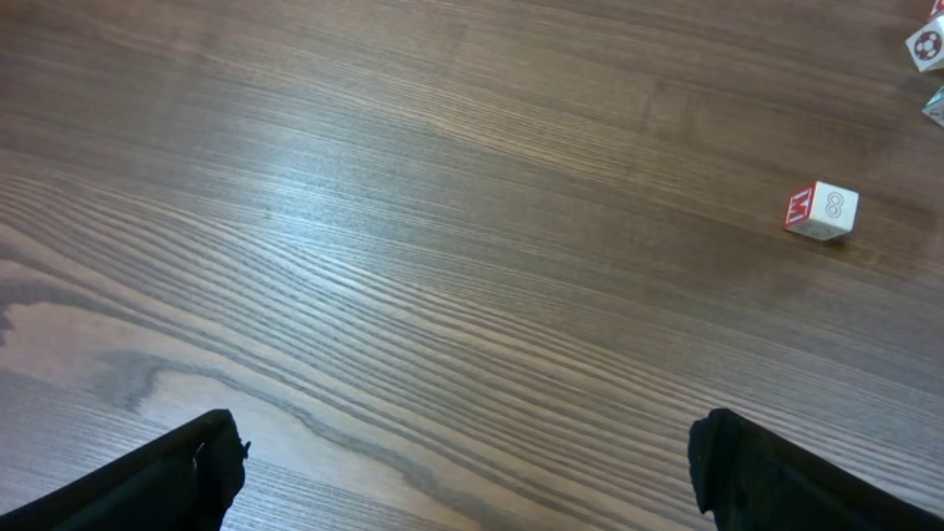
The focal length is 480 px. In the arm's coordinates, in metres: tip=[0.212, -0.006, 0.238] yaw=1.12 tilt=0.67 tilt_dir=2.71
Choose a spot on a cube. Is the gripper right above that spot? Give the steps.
Cube: pixel (823, 204)
Spot straight below the gripper: (474, 389)
Error right in the picture ~ 0.245 m
Error up in the picture ~ 0.130 m
Picture right, in the arm's axes = (cos(yaw), sin(yaw)) = (cos(1.12), sin(1.12)) = (0.436, 0.900)
Picture up, in the arm's axes = (-sin(yaw), cos(yaw)) = (-0.900, 0.436)
Move = error right * picture right + error up * picture up = 0.245 * (0.436, 0.900) + 0.130 * (-0.900, 0.436) = (-0.010, 0.277) m
Target = tip + move = (0.212, -0.006) + (-0.010, 0.277) = (0.202, 0.271) m
Length of the move = sqrt((-0.010)**2 + 0.277**2) = 0.277 m
Lined up (within 0.02 m)? 0.277 >= 0.02, so no
